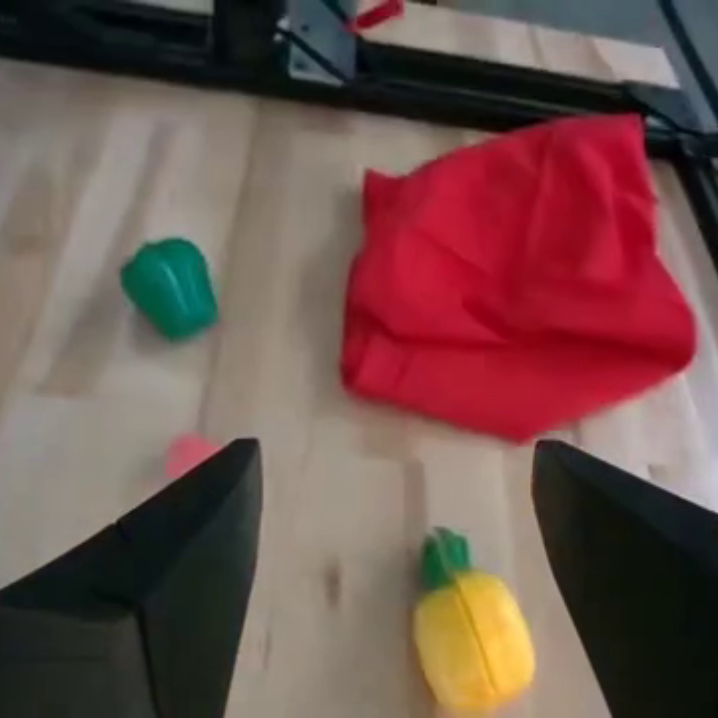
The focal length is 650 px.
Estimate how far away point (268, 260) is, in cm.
41.3
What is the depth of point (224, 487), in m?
0.085
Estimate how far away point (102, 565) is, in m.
0.065
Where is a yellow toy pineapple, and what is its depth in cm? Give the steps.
Position in the image: (473, 645)
Edge pixels: (415, 632), (516, 604)
Apparent size = sqrt((516 - 415)^2 + (632 - 604)^2) = 105 px
Actual size ≈ 4.5 cm
Depth = focal length * actual size / apparent size = 650 * 4.5 / 105 = 27.9 cm
